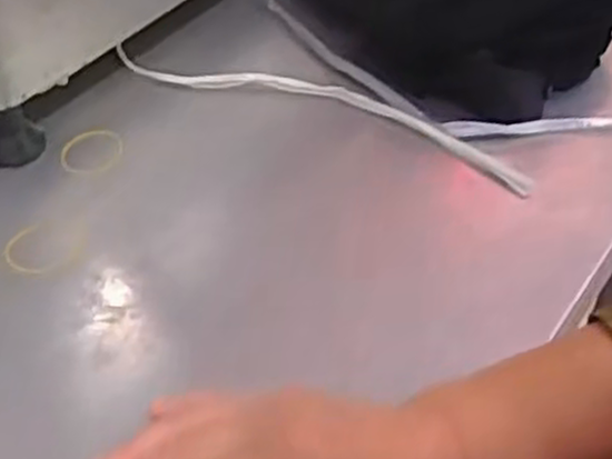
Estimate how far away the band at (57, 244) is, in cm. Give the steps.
Opposite edges: (3, 247), (85, 247)
Real size ~ 4.7 cm
Size in pixels = 85 - 3 = 82 px
Focal length ~ 890 px
Distance = focal length * real size / size in pixels = 890 * 4.7 / 82 = 51.0 cm
